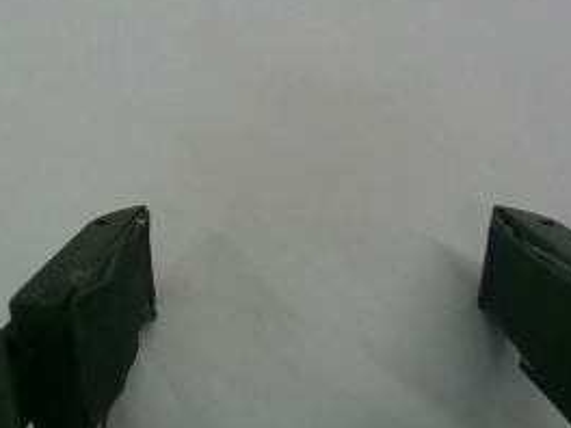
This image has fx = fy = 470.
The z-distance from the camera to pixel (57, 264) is 6.7 cm.
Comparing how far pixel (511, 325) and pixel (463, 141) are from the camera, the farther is pixel (463, 141).
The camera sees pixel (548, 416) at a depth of 9.4 cm.
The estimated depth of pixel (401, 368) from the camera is 9.8 cm.
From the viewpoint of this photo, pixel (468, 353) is 10.0 cm away.
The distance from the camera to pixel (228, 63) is 13.9 cm.
